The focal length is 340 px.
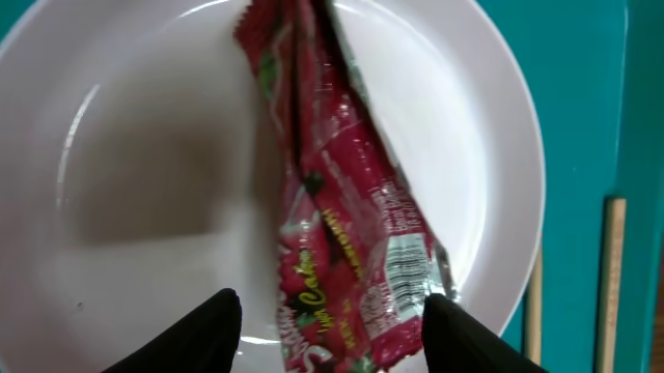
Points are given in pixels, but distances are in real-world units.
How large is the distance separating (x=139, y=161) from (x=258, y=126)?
4.0cm

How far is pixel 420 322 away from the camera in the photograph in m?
0.096

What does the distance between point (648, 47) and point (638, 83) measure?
16 millimetres

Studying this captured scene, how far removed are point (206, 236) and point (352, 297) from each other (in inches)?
2.18

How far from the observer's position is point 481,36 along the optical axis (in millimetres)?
113

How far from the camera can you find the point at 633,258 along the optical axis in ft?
0.569

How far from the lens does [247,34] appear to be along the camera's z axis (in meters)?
0.107

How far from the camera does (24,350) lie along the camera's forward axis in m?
0.095

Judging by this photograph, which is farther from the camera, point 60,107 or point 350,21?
point 350,21

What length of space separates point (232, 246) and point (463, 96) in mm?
101

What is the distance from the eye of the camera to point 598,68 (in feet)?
0.509

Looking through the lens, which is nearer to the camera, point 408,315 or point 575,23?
point 408,315

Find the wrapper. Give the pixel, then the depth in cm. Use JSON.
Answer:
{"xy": [332, 208], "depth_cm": 9.7}

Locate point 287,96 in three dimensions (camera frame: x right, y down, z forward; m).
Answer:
(-0.013, -0.026, 0.097)

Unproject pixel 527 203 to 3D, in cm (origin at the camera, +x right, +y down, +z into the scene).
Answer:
(7.6, 0.6, 13.2)

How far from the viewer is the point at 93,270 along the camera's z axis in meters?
0.108

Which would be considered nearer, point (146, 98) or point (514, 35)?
point (146, 98)

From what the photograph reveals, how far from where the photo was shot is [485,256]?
0.466 ft
